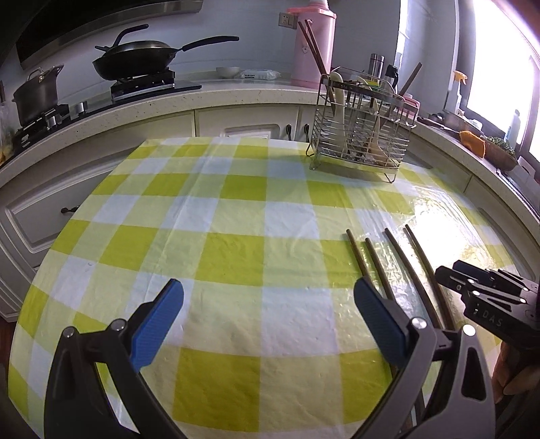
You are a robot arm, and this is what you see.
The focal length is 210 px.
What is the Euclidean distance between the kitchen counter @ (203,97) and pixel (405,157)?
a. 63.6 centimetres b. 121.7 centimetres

a. 63.6 centimetres

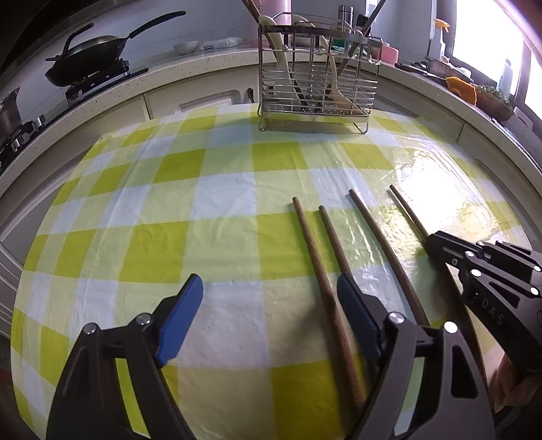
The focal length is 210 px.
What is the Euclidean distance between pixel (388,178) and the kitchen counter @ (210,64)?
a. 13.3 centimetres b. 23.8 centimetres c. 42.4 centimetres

c. 42.4 centimetres

